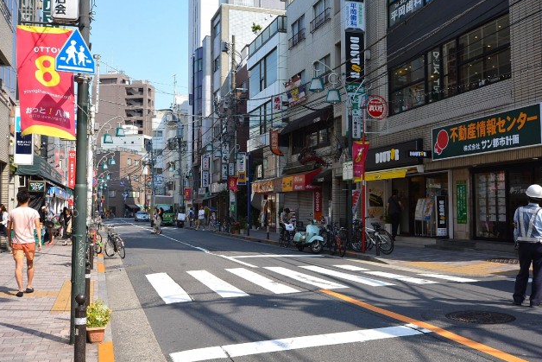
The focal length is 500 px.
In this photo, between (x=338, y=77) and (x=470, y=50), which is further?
(x=338, y=77)

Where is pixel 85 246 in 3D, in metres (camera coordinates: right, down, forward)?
(-2.25, 0.80, 6.02)

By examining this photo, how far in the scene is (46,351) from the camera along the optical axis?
5696mm

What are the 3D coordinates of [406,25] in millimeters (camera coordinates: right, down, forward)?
(5918, -6763, 21556)

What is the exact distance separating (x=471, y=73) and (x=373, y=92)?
6.07 m

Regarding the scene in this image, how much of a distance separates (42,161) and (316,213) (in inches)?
614

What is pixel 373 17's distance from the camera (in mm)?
23540

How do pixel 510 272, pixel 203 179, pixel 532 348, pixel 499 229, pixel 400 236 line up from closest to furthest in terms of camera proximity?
pixel 532 348 < pixel 510 272 < pixel 499 229 < pixel 400 236 < pixel 203 179

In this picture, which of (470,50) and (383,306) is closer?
(383,306)

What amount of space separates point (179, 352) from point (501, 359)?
362 cm

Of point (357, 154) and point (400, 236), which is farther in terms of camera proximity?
point (400, 236)

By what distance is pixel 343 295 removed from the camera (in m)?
9.24

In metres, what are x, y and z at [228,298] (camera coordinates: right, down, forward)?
(-0.79, 2.17, 9.18)

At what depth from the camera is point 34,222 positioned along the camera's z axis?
30.0ft

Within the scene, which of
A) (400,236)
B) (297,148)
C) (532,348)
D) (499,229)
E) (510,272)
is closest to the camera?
(532,348)

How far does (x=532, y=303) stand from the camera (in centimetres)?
780

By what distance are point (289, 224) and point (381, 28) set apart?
1002 cm

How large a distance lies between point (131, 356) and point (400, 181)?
18.4 metres

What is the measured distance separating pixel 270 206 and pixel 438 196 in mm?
20947

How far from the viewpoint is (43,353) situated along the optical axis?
18.4 feet

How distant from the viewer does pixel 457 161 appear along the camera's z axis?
17.7 metres

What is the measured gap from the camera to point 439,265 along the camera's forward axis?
1414cm

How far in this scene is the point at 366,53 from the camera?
23716 millimetres
